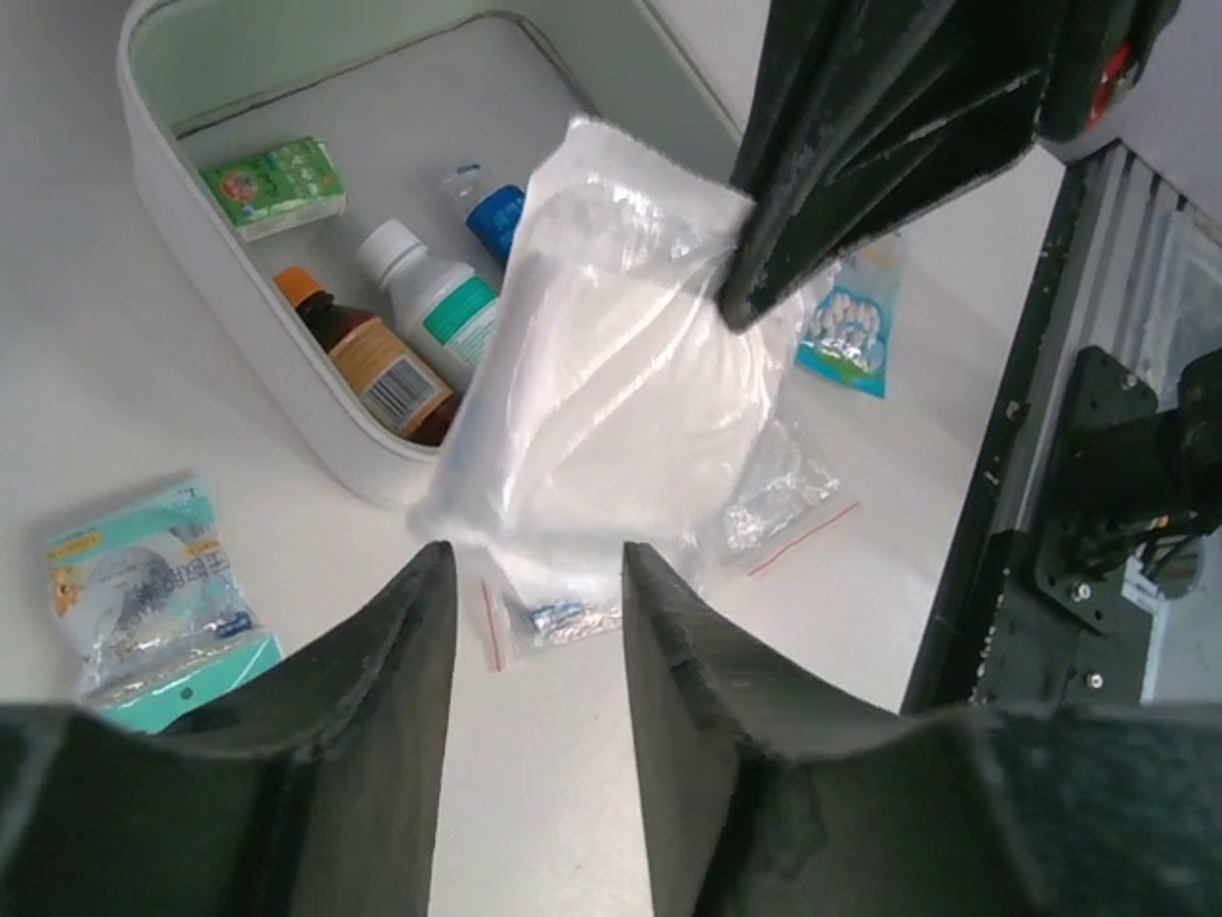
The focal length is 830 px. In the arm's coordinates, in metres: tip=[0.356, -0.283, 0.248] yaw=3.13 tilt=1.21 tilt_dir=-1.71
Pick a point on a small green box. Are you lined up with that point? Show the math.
Small green box: pixel (275, 190)
Where the gripper would land, going straight down: (494, 586)
Offset right in the image ≈ -0.060 m
Offset up in the image ≈ 0.203 m
Image right, in the arm's axes = (cos(yaw), sin(yaw)) = (cos(3.13), sin(3.13)) = (-1.000, 0.012)
Image up, in the arm's axes = (-sin(yaw), cos(yaw)) = (-0.012, -1.000)
Move = offset right × image right + offset up × image up = -0.060 × (-1.000, 0.012) + 0.203 × (-0.012, -1.000) = (0.058, -0.204) m
Goal = tip + move = (0.356, -0.283) + (0.058, -0.204) = (0.414, -0.487) m
Length of the move = √(0.058² + (-0.204)²) = 0.212 m
Lined up (within 0.02 m)? 0.212 ≥ 0.02, so no
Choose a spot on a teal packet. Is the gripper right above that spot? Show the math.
Teal packet: pixel (163, 629)
Where the gripper would land, going straight down: (494, 586)
Offset right in the image ≈ -0.084 m
Offset up in the image ≈ 0.009 m, ignoring height (the point only appears below the landing spot because of the viewpoint)
Image right, in the arm's axes = (cos(yaw), sin(yaw)) = (cos(3.13), sin(3.13)) = (-1.000, 0.012)
Image up, in the arm's axes = (-sin(yaw), cos(yaw)) = (-0.012, -1.000)
Move = offset right × image right + offset up × image up = -0.084 × (-1.000, 0.012) + 0.009 × (-0.012, -1.000) = (0.084, -0.010) m
Goal = tip + move = (0.356, -0.283) + (0.084, -0.010) = (0.440, -0.293) m
Length of the move = √(0.084² + (-0.010)²) = 0.085 m
Lined up (within 0.02 m)? 0.085 ≥ 0.02, so no
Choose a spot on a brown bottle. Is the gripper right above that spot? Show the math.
Brown bottle: pixel (398, 386)
Where the gripper would land, going straight down: (494, 586)
Offset right in the image ≈ -0.002 m
Offset up in the image ≈ 0.108 m
Image right, in the arm's axes = (cos(yaw), sin(yaw)) = (cos(3.13), sin(3.13)) = (-1.000, 0.012)
Image up, in the arm's axes = (-sin(yaw), cos(yaw)) = (-0.012, -1.000)
Move = offset right × image right + offset up × image up = -0.002 × (-1.000, 0.012) + 0.108 × (-0.012, -1.000) = (0.001, -0.108) m
Goal = tip + move = (0.356, -0.283) + (0.001, -0.108) = (0.357, -0.391) m
Length of the move = √(0.001² + (-0.108)²) = 0.108 m
Lined up (within 0.02 m)? 0.108 ≥ 0.02, so no
